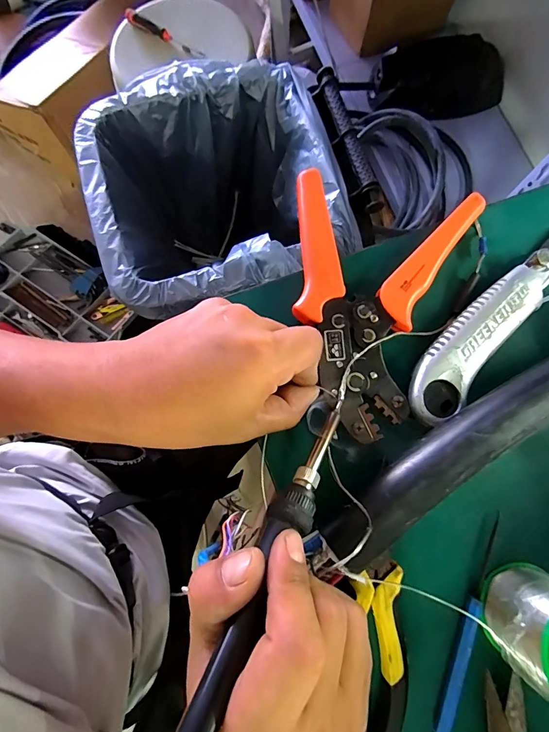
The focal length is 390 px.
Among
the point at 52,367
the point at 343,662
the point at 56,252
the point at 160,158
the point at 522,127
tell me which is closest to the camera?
the point at 343,662

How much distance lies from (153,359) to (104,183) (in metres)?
0.560

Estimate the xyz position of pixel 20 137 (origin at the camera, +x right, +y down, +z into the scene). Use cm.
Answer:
(-68.3, -61.2, 103.7)

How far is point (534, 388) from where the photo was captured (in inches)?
8.56

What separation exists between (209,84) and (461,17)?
94.3 cm

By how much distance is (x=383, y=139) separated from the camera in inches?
42.66

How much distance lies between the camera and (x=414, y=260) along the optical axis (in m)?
0.258

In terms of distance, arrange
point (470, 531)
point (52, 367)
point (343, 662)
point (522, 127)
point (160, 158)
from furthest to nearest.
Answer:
1. point (522, 127)
2. point (160, 158)
3. point (470, 531)
4. point (52, 367)
5. point (343, 662)

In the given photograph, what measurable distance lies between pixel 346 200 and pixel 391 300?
0.420 metres

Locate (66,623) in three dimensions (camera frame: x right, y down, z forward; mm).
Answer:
(-146, 182, 272)

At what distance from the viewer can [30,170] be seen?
1194 millimetres

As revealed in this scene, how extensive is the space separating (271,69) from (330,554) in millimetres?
758

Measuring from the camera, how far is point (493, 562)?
238mm

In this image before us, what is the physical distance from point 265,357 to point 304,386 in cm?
5.8

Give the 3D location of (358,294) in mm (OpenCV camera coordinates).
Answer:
(57, -48, 262)

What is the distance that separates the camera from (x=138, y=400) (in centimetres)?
18.6

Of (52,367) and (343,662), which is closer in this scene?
(343,662)

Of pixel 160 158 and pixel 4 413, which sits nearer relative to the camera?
pixel 4 413

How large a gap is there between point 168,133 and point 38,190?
73.6cm

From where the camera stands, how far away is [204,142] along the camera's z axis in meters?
0.738

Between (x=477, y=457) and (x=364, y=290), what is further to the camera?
(x=364, y=290)

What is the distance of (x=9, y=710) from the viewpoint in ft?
0.689

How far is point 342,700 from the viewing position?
0.158 metres
